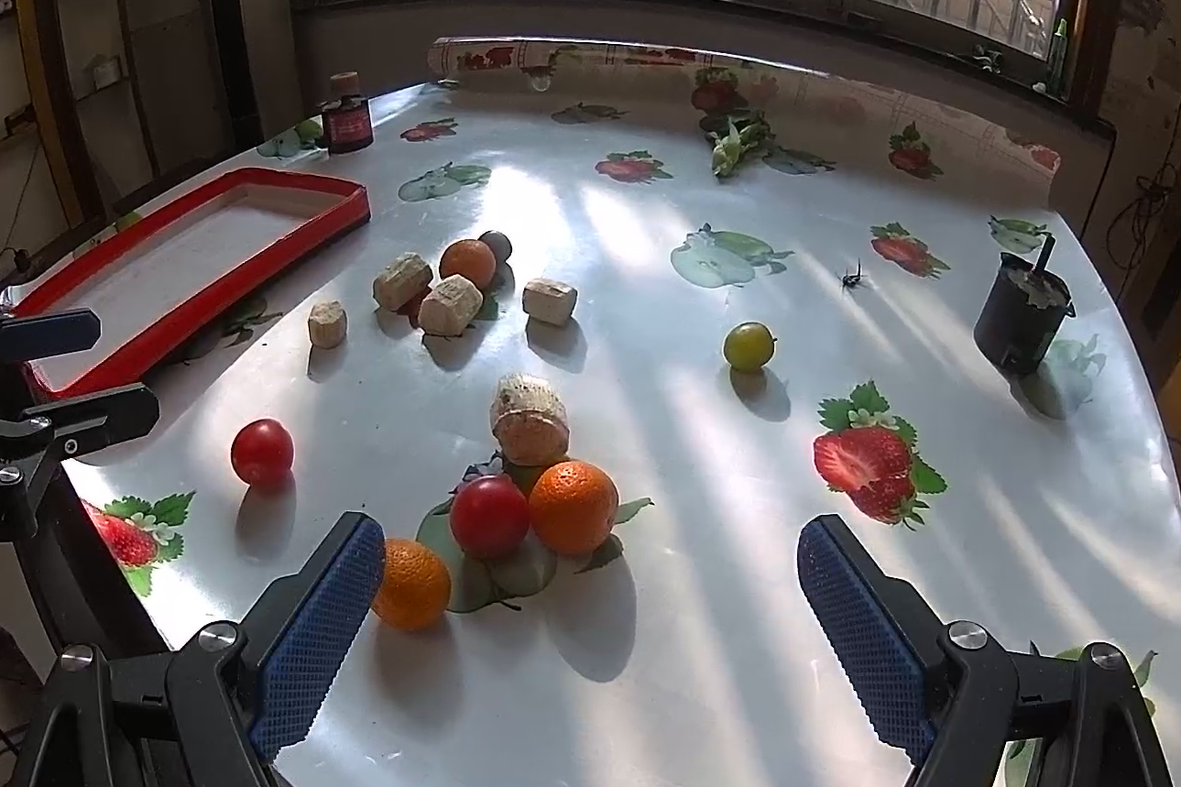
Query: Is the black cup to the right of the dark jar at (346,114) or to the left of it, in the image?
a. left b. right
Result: b
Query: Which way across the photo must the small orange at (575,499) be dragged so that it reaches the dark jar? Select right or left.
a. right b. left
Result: b
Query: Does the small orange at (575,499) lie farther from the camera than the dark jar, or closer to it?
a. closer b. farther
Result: a
